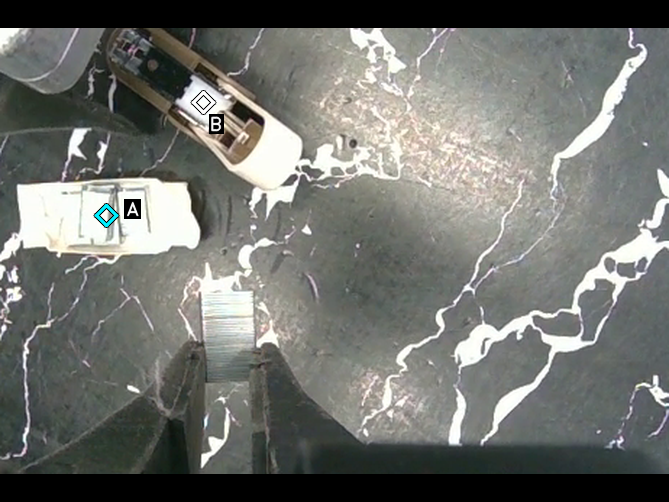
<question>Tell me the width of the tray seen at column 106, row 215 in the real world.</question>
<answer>Roughly 3.2 centimetres.</answer>
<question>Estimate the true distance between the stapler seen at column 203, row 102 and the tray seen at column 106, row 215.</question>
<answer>Roughly 6.4 centimetres.</answer>
